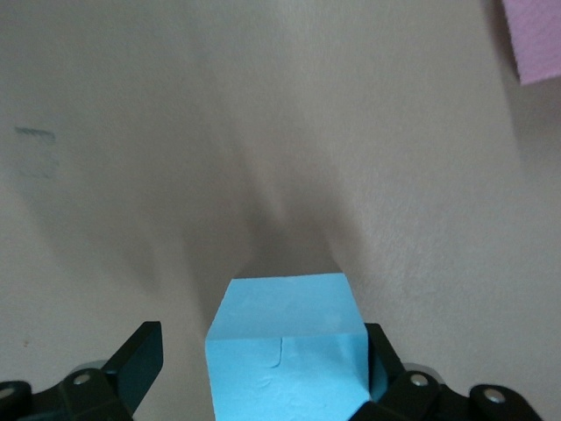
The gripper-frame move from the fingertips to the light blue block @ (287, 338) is 12 millimeters right, 20 millimeters up and 39 millimeters back.
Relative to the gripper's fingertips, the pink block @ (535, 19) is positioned 121 millimeters right, 149 millimeters up and 2 millimeters back.
